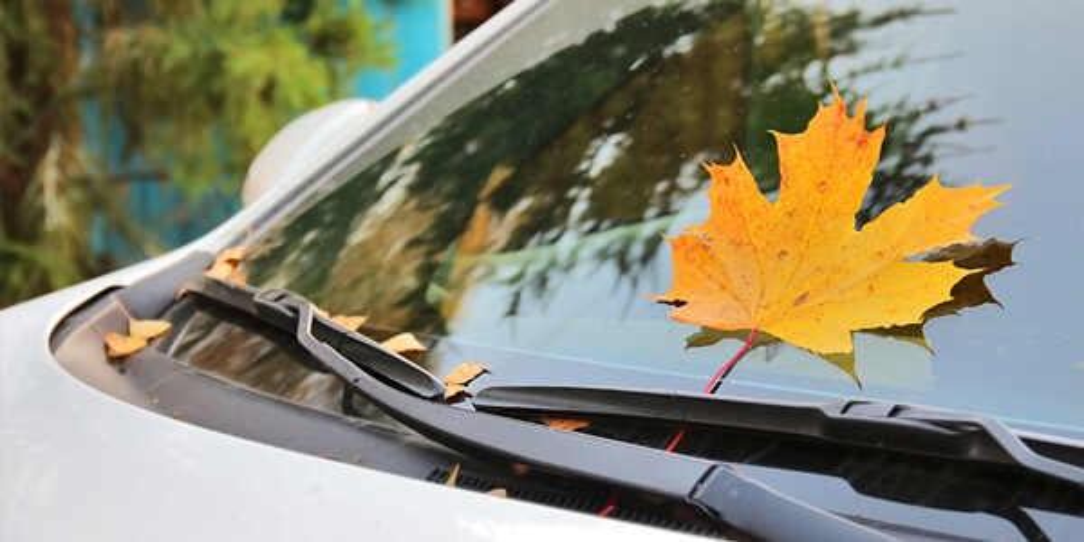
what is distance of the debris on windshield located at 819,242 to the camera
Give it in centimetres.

Approximately 81.6 cm

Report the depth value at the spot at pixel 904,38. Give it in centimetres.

Approximately 93.1 cm

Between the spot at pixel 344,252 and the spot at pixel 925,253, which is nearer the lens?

The spot at pixel 925,253

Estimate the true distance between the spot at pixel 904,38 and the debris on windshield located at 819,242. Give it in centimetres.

Approximately 15.9 cm

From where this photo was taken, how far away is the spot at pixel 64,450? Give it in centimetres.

Approximately 84.7 cm

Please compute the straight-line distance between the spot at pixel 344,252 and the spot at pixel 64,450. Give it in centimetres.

Approximately 21.2 cm

